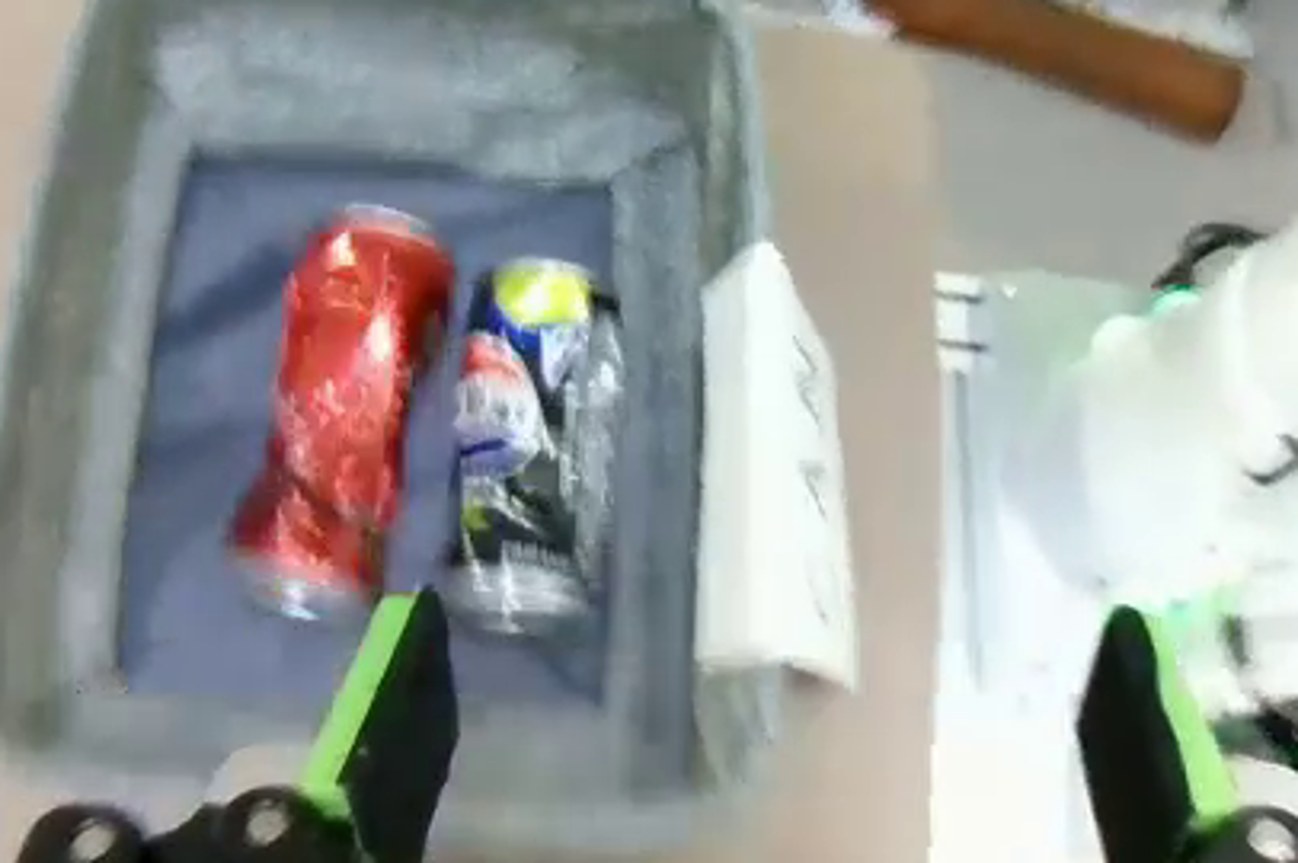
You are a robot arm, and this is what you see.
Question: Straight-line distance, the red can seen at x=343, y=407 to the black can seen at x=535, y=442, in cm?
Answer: 6.2 cm

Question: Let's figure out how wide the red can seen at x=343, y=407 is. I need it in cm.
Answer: 4.4 cm

